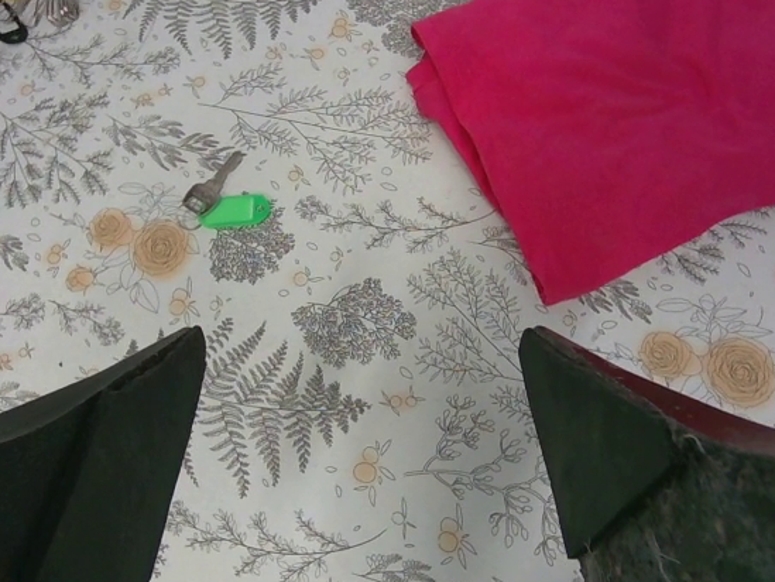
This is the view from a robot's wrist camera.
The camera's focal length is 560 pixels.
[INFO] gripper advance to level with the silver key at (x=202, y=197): 193 millimeters.
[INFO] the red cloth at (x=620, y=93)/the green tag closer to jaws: The green tag.
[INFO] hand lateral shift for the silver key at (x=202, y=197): Left 110 millimeters.
